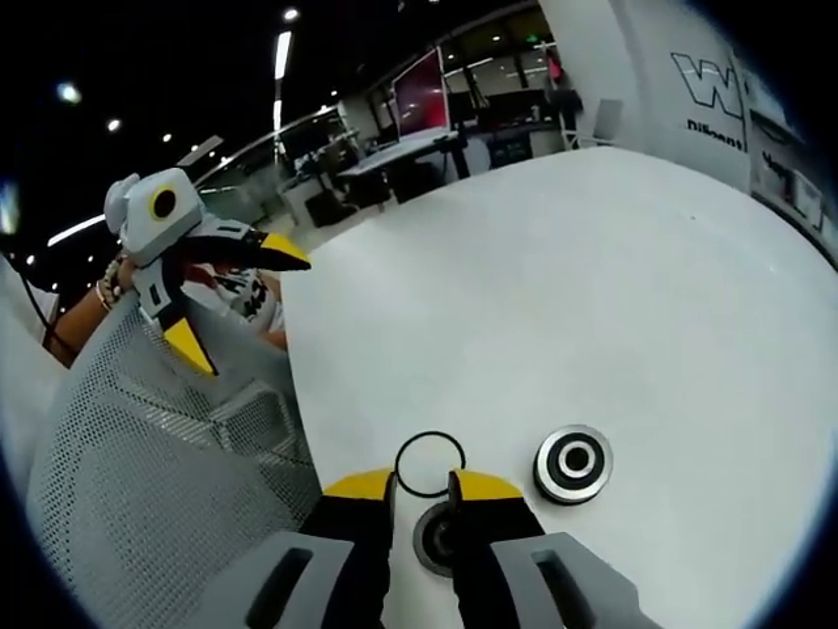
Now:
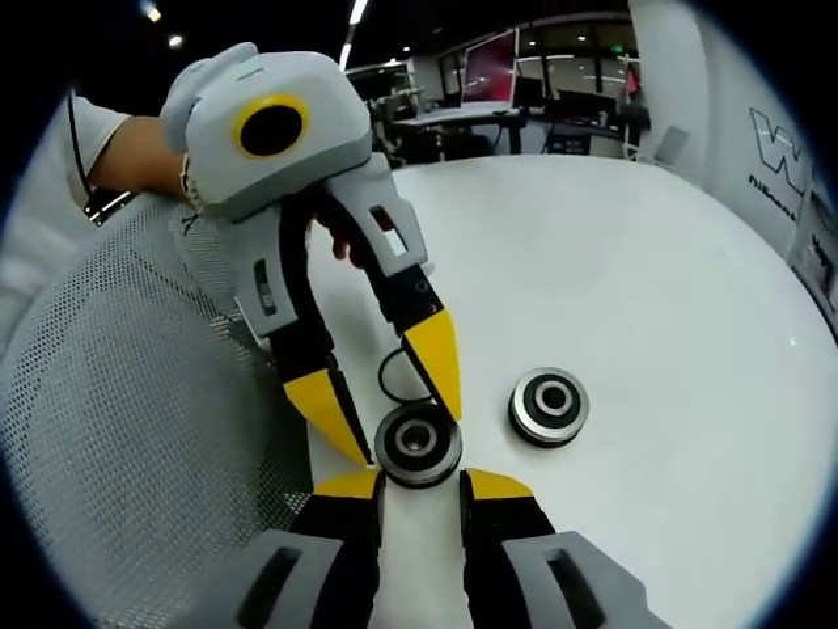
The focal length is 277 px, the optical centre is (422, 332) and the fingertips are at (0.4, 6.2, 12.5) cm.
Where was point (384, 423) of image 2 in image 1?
[419, 526]
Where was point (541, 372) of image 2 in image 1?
[561, 434]
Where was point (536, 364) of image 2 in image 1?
[554, 424]
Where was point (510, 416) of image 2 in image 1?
[535, 484]
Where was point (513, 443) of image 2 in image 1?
[540, 505]
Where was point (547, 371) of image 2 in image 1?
[567, 430]
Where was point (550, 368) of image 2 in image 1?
[569, 427]
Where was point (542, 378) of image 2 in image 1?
[564, 440]
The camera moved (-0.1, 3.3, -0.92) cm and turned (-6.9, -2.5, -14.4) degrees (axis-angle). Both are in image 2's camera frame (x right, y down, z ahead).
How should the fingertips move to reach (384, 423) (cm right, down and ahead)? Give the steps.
Same point in image 1: (419, 526)
Lens distortion: too large to triangulate
Depth by eye ~ 13.1 cm
Right of the camera ~ -1.9 cm
Down from the camera ~ 4.5 cm
Offset = (right, down, depth) - fingertips = (-1.9, 4.5, 13.1) - (0.4, 6.2, 12.5) = (-2.3, -1.7, 0.6) cm
If I closed now, would that point be between the fingertips? maybe
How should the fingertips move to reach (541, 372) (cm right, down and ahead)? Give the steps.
Same point in image 1: (561, 434)
Lens distortion: too large to triangulate
Depth by eye ~ 13.6 cm
Right of the camera ~ 6.3 cm
Down from the camera ~ 2.1 cm
Offset = (right, down, depth) - fingertips = (6.3, 2.1, 13.6) - (0.4, 6.2, 12.5) = (5.9, -4.1, 1.1) cm
If I closed now, would that point be between the fingertips? no
